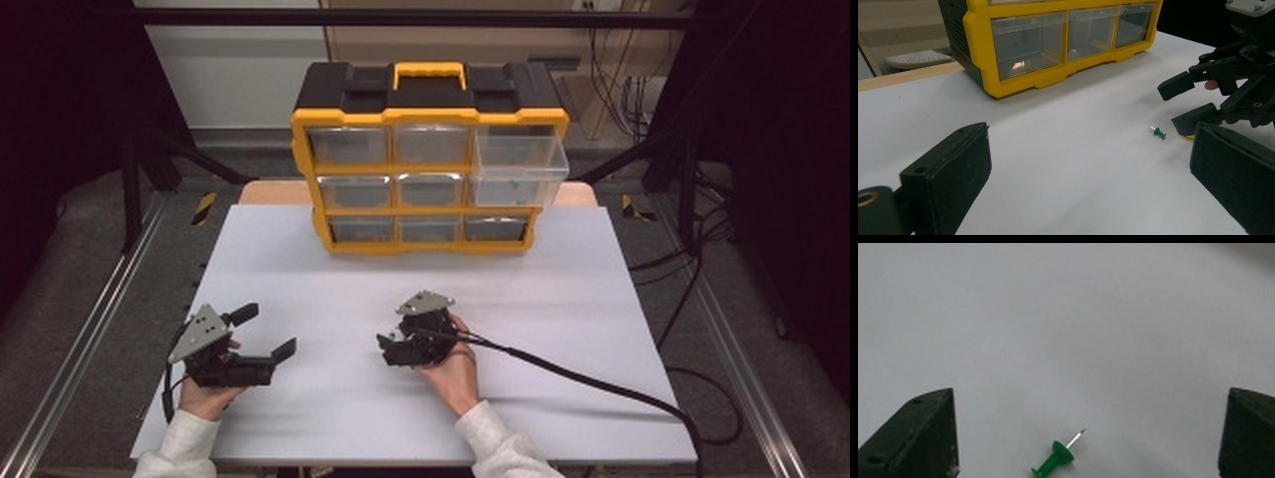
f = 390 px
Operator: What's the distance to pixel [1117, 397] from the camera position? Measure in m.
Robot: 0.142m
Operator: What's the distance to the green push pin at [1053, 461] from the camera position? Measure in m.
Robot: 0.123m
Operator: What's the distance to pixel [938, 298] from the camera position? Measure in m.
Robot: 0.176m
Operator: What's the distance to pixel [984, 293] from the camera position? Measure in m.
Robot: 0.177m
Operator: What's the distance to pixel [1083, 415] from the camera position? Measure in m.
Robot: 0.138m
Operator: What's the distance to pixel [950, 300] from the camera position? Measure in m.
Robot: 0.175m
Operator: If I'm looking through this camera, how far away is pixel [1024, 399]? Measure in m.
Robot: 0.142m
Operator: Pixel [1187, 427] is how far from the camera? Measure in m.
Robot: 0.135m
